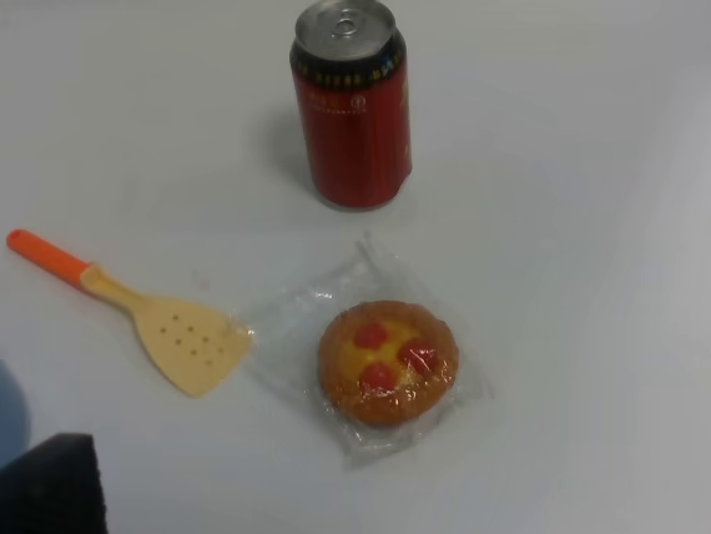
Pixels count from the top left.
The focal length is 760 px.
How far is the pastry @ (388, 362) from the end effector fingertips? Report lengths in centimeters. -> 26.6cm
